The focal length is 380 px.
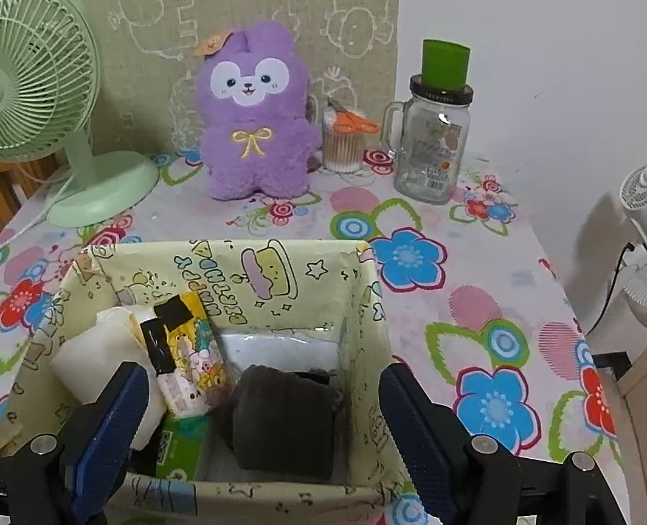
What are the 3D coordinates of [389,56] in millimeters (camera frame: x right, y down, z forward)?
(98, -273, 444)

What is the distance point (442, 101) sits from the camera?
350mm

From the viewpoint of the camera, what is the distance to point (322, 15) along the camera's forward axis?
404 mm

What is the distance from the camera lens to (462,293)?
334 mm

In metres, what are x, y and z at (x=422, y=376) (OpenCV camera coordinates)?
(0.078, 0.086, 0.271)

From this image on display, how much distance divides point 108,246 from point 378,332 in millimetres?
178

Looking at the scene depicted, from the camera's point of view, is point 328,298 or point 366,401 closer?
point 366,401

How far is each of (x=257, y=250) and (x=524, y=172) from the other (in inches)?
20.78

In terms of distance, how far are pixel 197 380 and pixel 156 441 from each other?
0.047 m

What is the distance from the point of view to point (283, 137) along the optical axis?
397 mm

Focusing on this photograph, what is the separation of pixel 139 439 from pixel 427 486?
0.534 ft

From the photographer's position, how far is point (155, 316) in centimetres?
19.8

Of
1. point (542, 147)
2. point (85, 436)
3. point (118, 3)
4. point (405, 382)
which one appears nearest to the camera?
point (85, 436)

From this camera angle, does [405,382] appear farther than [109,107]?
No

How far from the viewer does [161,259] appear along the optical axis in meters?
0.224

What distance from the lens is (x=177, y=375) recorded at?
0.644ft

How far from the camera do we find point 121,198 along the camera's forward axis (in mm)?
413

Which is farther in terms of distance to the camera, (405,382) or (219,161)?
(219,161)

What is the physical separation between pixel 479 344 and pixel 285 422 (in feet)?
0.609

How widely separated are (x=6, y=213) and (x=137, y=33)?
45.7 cm

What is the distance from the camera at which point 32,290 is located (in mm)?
312

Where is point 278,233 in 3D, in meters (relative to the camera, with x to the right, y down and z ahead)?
(-0.046, -0.030, 0.387)

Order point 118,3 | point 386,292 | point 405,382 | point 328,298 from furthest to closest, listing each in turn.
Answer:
point 118,3
point 386,292
point 328,298
point 405,382
